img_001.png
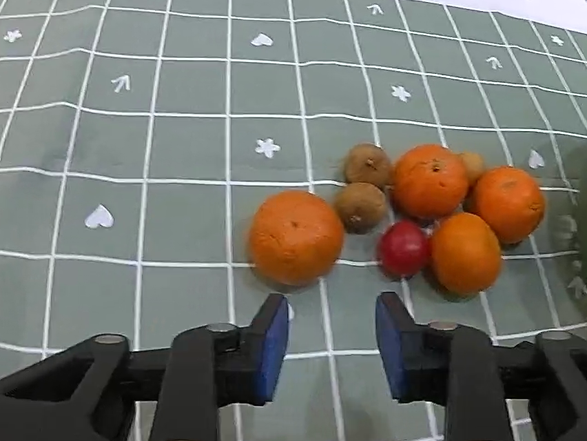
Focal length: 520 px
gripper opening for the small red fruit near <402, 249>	0.030 metres
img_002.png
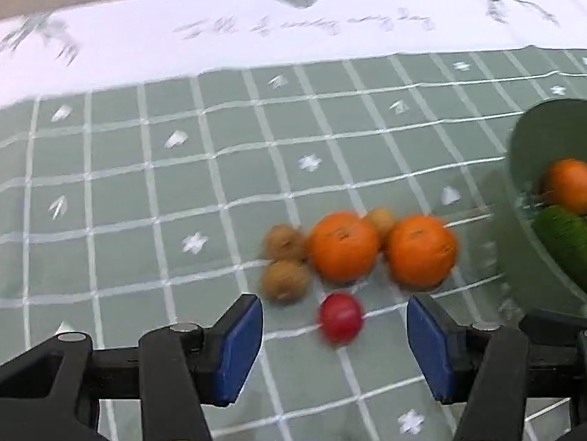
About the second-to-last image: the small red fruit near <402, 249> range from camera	0.262 metres
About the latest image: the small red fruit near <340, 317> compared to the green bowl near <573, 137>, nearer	the small red fruit
